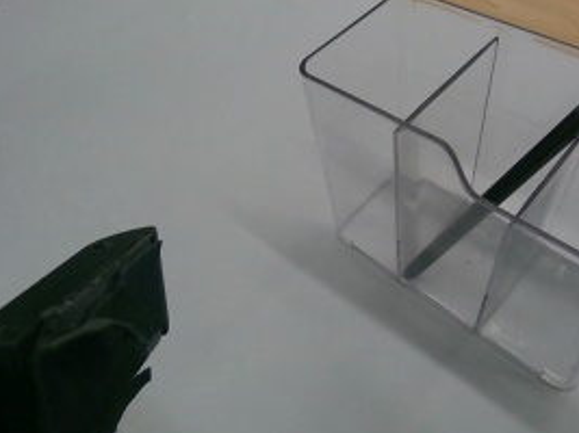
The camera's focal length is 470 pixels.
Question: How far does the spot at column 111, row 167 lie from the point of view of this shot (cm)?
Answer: Maybe 30.2 cm.

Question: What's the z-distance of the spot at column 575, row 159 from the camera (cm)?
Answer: It's roughly 15.6 cm from the lens.

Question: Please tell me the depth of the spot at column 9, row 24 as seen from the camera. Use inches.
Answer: I'd estimate 17.0 in.

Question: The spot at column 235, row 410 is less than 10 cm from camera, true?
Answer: Nope

